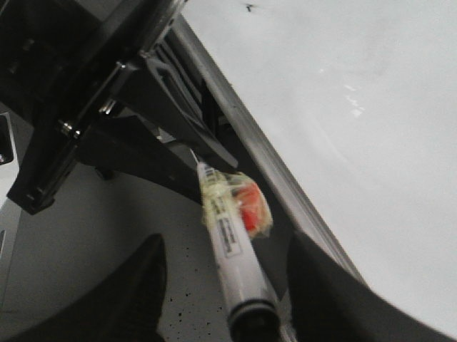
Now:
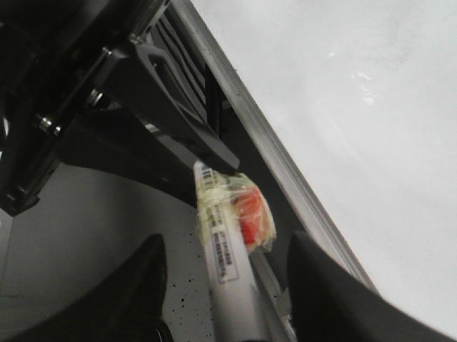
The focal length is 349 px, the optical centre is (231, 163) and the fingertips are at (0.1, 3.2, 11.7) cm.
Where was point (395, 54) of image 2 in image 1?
[375, 68]
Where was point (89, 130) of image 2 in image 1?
[106, 134]
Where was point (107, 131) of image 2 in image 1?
[121, 136]
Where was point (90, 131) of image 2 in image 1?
[106, 136]
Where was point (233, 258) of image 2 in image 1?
[237, 238]
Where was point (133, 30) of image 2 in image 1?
[142, 46]
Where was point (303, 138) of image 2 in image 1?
[295, 146]
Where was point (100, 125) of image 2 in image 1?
[115, 131]
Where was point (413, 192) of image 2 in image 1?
[397, 192]
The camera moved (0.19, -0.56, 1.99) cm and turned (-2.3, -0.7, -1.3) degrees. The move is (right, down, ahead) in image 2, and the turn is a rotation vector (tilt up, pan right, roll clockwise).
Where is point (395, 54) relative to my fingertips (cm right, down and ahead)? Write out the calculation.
Match in image 1: (375, 68)
Lens distortion: small
Without the rotation = (375, 68) rotated by (2.3, 0.7, 1.3) degrees = (384, 56)
Shift in x = 384 - 395 = -11 px
Pixels from centre = 384 - 231 = 153 px
Depth = (focal length × move right - pixels from centre × move ahead) / shift = (349 × 0.19 - 153 × 1.99) / (-11) = (66.31 - 304.47) / (-11) = -238.16 / (-11) = 21.7 cm
Right of the camera = (x - centre x) × depth / focal length = (395 - 231) × 21.7 / 349 = 10.2 cm
Down from the camera = (y - centre y) × depth / focal length = (54 - 163) × 21.7 / 349 = -6.8 cm
Offset = (right, down, depth) - fingertips = (10.2, -6.8, 21.7) - (0.1, 3.2, 11.7) = (10.1, -10.0, 10.0) cm
Is that point where the fingertips would close? no
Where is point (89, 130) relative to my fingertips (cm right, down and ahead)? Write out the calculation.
Match in image 1: (106, 134)
Lens distortion: small
Without the rotation = (106, 134) rotated by (2.3, 0.7, 1.3) degrees = (111, 117)
Shift in x = 111 - 89 = 22 px
Pixels from centre = 111 - 231 = -120 px
Depth = (focal length × move right - pixels from centre × move ahead) / shift = (349 × 0.19 - (-120) × 1.99) / 22 = (66.31 - (-238.8)) / 22 = 305.11 / 22 = 13.9 cm
Right of the camera = (x - centre x) × depth / focal length = (89 - 231) × 13.9 / 349 = -5.7 cm
Down from the camera = (y - centre y) × depth / focal length = (130 - 163) × 13.9 / 349 = -1.3 cm
Offset = (right, down, depth) - fingertips = (-5.7, -1.3, 13.9) - (0.1, 3.2, 11.7) = (-5.8, -4.5, 2.2) cm
Is that point where the fingertips would close? no
